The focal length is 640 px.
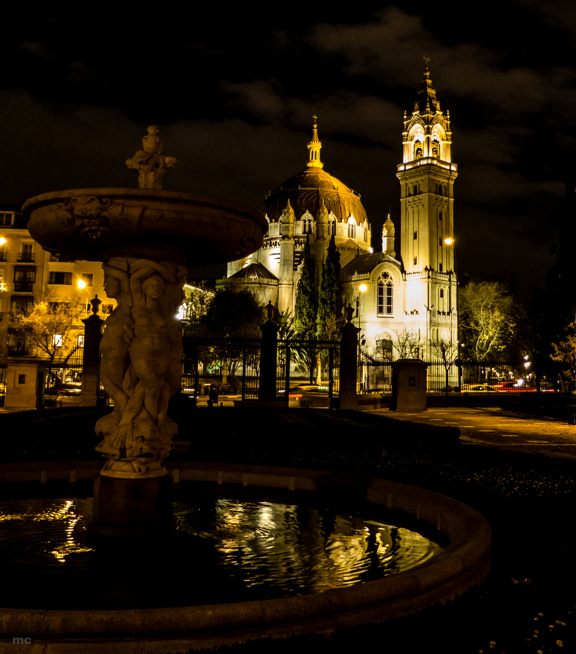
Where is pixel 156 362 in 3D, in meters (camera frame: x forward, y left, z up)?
(5.78, 1.18, -0.32)

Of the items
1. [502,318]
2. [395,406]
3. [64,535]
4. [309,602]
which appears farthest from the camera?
[502,318]

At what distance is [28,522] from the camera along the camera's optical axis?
19.8 feet

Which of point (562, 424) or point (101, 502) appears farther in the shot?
point (562, 424)

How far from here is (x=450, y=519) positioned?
5.67 metres

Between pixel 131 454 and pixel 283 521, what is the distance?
1.70 m

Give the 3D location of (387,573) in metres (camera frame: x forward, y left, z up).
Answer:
(4.91, -0.76, -1.88)

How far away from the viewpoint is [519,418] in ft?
77.0

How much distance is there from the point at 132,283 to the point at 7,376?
58.8 feet

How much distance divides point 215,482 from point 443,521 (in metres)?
3.07

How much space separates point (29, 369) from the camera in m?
21.8

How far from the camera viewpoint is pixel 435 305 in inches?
2753

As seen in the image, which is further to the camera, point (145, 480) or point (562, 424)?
point (562, 424)

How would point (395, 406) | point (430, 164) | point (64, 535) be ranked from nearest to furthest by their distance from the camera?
1. point (64, 535)
2. point (395, 406)
3. point (430, 164)

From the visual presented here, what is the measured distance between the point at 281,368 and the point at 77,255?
42.6m

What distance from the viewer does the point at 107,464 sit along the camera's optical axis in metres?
5.78

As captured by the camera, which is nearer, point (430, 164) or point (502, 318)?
point (502, 318)

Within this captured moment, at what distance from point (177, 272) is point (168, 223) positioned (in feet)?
2.63

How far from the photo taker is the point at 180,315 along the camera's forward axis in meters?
48.2

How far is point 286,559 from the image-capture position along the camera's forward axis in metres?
5.15

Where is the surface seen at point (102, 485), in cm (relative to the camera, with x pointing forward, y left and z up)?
(570, 165, -140)

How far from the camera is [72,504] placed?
6.86 m

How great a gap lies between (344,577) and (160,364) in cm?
242
